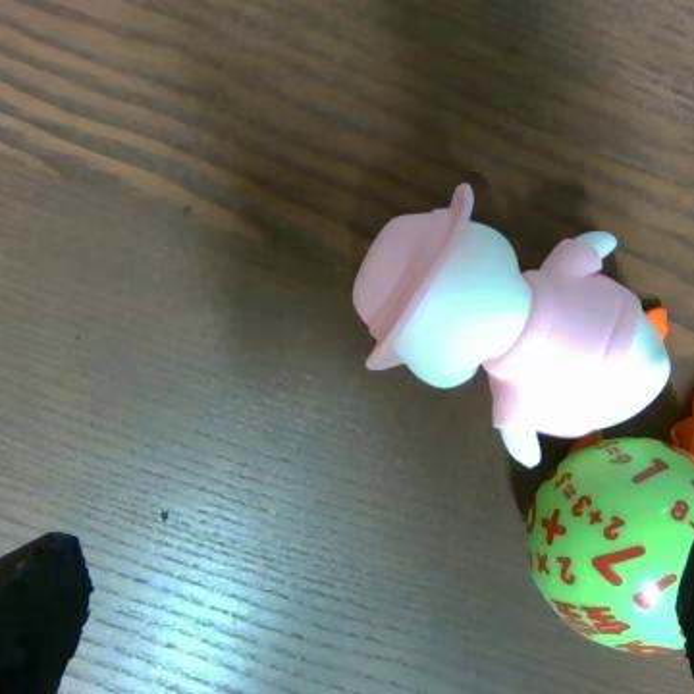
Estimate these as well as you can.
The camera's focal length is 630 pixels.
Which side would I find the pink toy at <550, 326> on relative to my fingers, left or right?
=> right
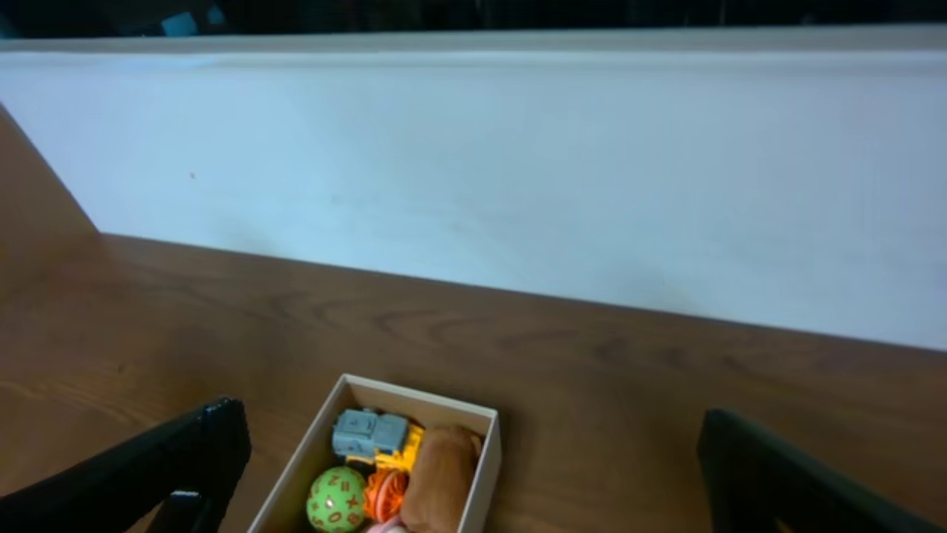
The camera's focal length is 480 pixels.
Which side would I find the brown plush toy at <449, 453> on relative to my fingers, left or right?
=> left
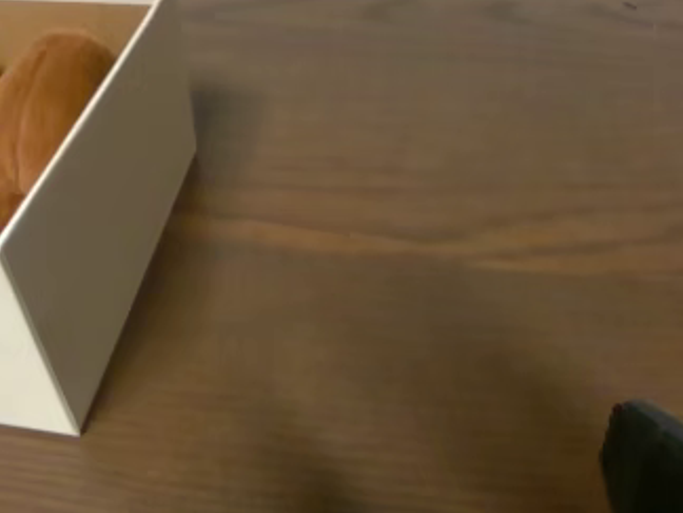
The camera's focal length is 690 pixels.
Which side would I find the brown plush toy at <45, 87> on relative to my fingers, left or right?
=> left
